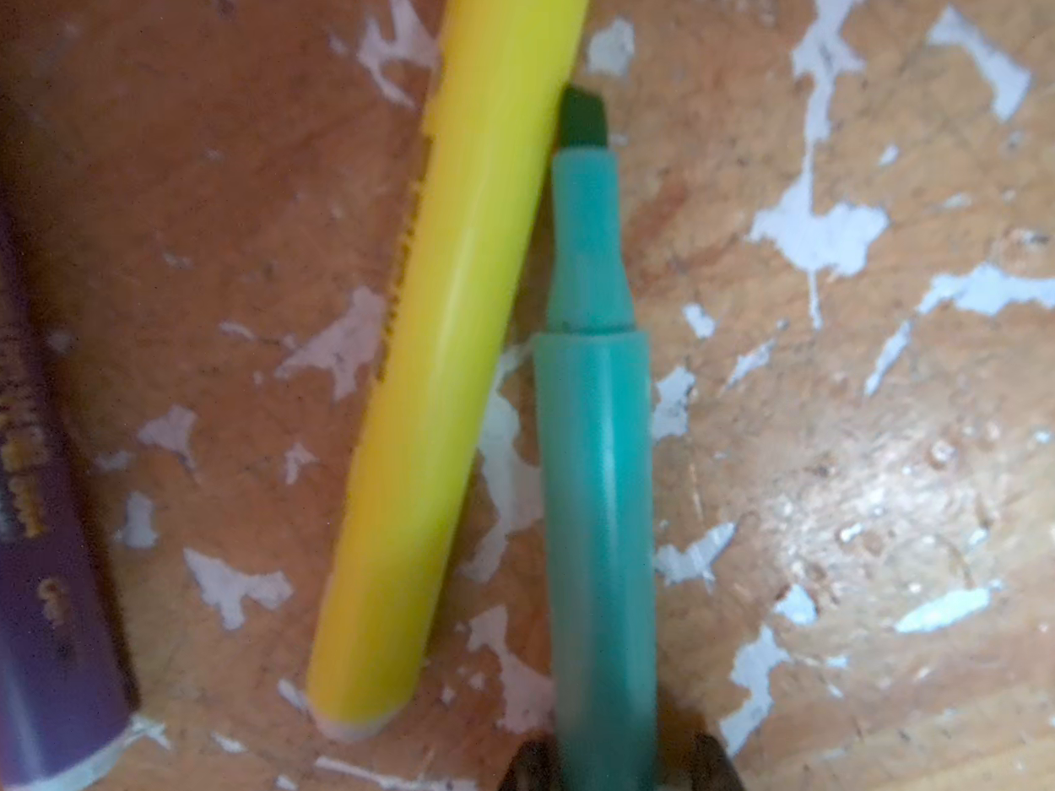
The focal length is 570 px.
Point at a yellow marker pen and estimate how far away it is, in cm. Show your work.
Position in the image: (515, 8)
Opposite edges: (386, 333), (497, 356)
Apparent size = √((497 − 386)² + (356 − 333)²) = 113 px
Real size ≈ 1.3 cm
Distance = focal length × real size / apparent size = 570 × 1.3 / 113 = 6.6 cm
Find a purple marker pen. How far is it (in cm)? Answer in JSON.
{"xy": [48, 631], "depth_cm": 8.3}
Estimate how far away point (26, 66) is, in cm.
7.4
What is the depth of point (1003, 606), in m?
0.089
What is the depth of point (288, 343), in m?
0.082
